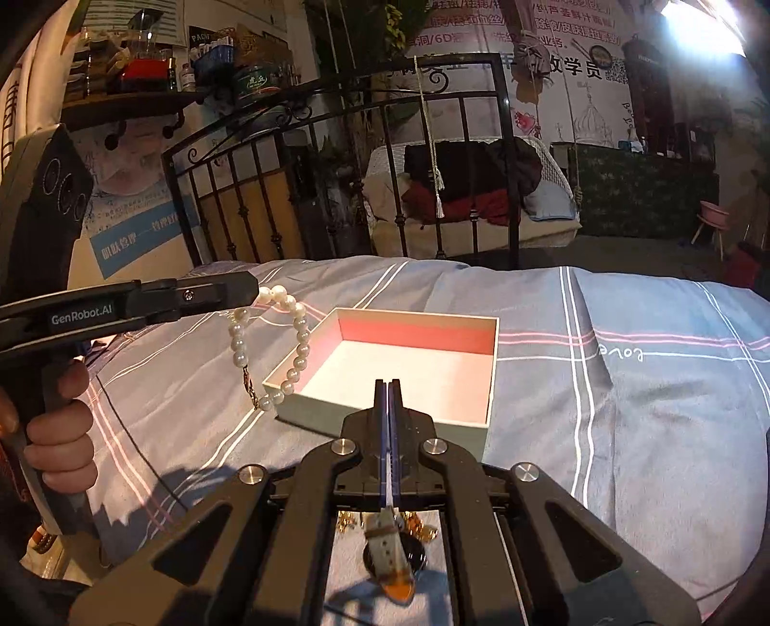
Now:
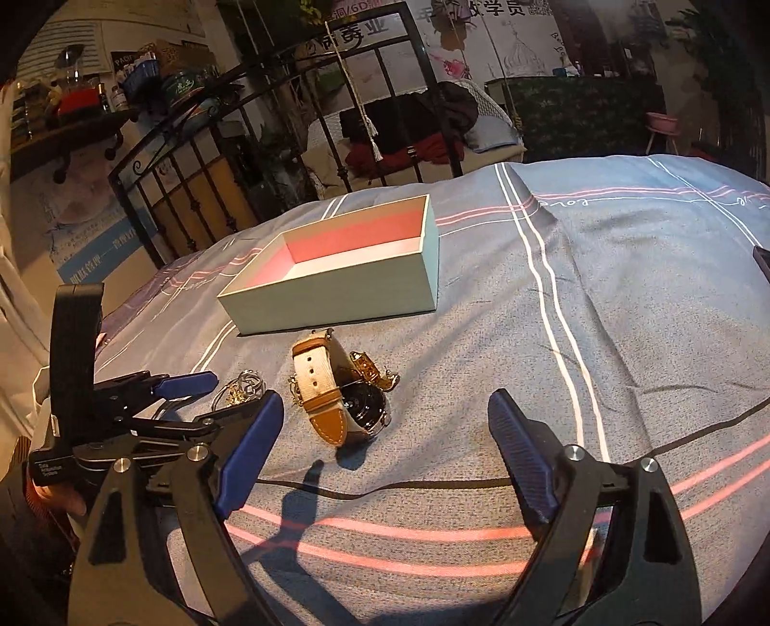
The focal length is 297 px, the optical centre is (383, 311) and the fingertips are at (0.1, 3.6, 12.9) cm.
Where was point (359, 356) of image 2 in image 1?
[410, 514]
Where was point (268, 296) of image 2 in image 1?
[316, 405]
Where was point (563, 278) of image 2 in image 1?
[600, 456]
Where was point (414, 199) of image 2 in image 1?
[484, 319]
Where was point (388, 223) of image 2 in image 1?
[452, 334]
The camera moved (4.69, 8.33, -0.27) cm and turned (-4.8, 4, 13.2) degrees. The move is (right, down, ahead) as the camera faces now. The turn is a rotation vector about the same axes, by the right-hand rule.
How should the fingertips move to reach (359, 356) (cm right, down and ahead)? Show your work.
Same point in image 1: (410, 514)
Lens distortion: too large to triangulate
Depth: about 17.0 cm
Right of the camera = (x - centre x) * depth / focal length = (359 - 383) * 17.0 / 297 = -1.4 cm
Down from the camera = (y - centre y) * depth / focal length = (356 - 311) * 17.0 / 297 = 2.6 cm
Offset = (right, down, depth) - fingertips = (-1.4, 2.6, 17.0) - (0.1, 3.6, 12.9) = (-1.5, -1.0, 4.1) cm
Between the fingers? no
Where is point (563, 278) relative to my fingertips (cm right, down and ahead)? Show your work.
Same point in image 1: (600, 456)
Lens distortion: too large to triangulate
Depth: about 18.9 cm
Right of the camera: about 13.3 cm
Down from the camera: about -2.4 cm
Offset = (right, down, depth) - fingertips = (13.3, -2.4, 18.9) - (0.1, 3.6, 12.9) = (13.2, -6.0, 6.0) cm
Between the fingers? no
